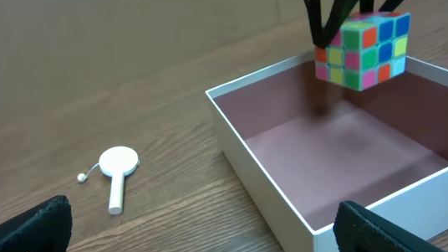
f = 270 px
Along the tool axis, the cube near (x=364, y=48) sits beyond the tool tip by 16.2 centimetres.
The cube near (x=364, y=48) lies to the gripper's right.
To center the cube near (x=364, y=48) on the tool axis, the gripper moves 13.8 centimetres to the right and 2.0 centimetres up.
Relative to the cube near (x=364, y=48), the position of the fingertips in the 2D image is lower.
